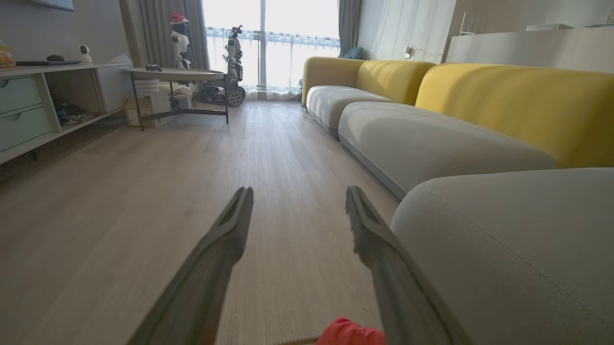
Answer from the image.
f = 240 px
Is the surface at <443, 282> or is the surface at <357, 126> the farther one from the camera?
1. the surface at <357, 126>
2. the surface at <443, 282>
1

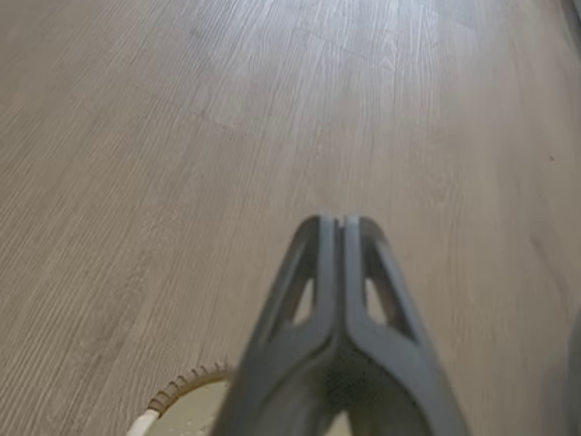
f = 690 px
Is the surface at <201, 334> or is the surface at <414, 105> the farther one from the camera?
1. the surface at <201, 334>
2. the surface at <414, 105>
2

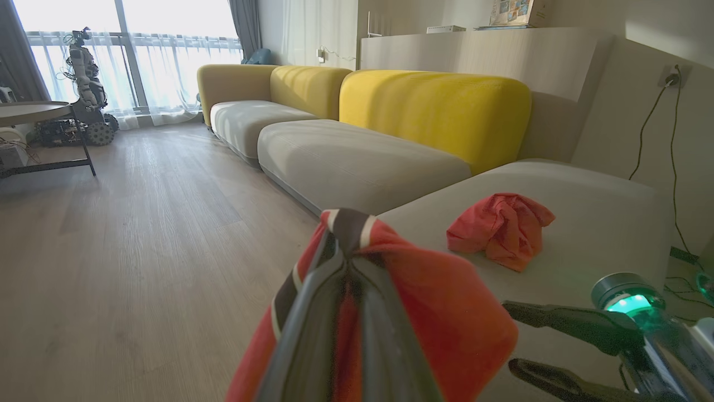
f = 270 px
Is the surface at <352, 202> or is the surface at <430, 121> the farther one from the camera?
1. the surface at <352, 202>
2. the surface at <430, 121>
2

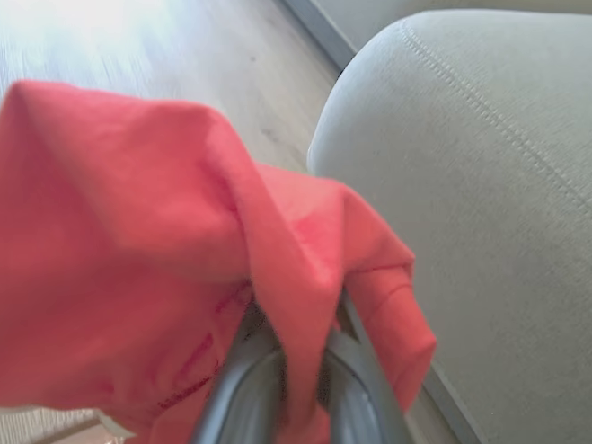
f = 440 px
Is the surface at <465, 314> or is the surface at <347, 79> the farther one from the camera?
1. the surface at <347, 79>
2. the surface at <465, 314>
1

